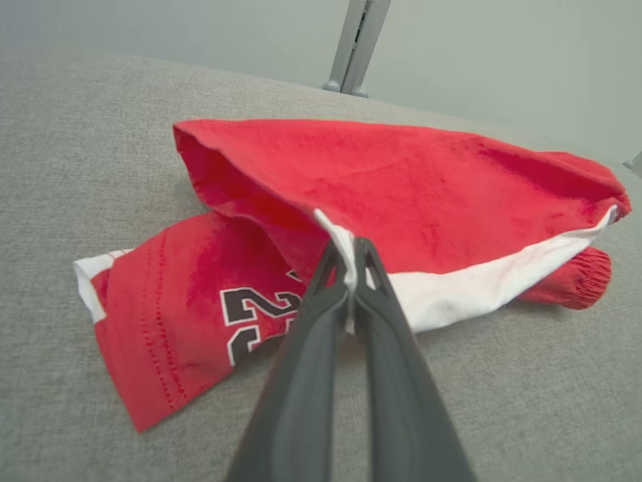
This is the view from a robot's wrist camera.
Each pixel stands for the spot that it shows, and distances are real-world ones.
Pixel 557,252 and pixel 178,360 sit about 0.194 meters from each other.
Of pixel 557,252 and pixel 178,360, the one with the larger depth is pixel 557,252.
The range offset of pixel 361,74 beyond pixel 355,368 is 0.540 meters.
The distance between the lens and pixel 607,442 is 0.160 meters.
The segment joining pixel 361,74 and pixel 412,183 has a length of 0.608 meters.
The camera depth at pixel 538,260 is 0.166 meters.
